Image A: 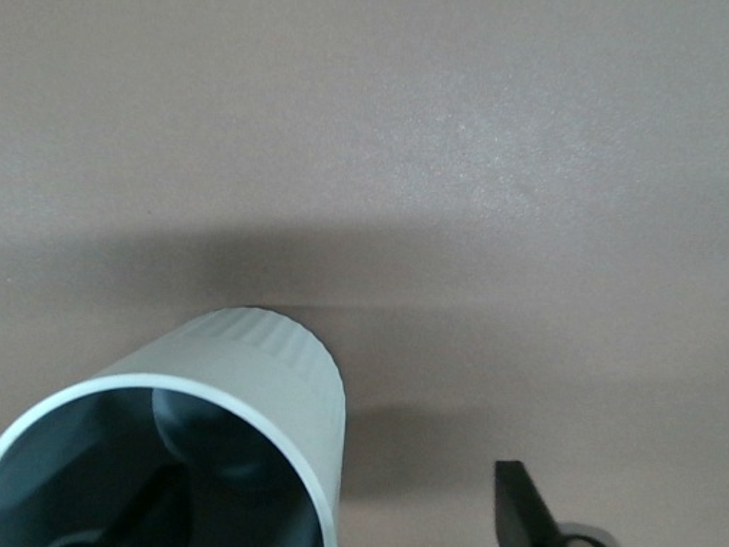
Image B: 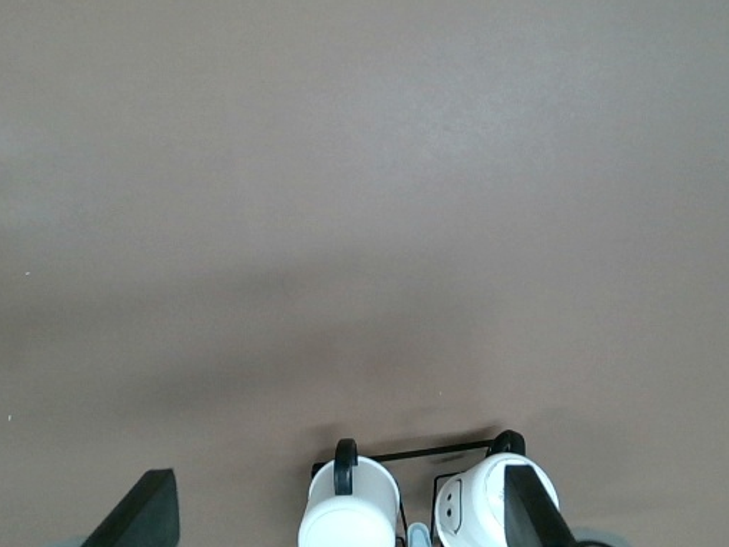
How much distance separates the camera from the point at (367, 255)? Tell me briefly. That's 23.4 inches.
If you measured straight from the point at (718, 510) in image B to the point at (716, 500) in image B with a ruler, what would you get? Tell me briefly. About 0.5 inches, straight-line.
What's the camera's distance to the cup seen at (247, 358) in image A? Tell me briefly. Its depth is about 6.0 inches.
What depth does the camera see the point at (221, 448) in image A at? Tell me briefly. 8.5 inches, roughly.
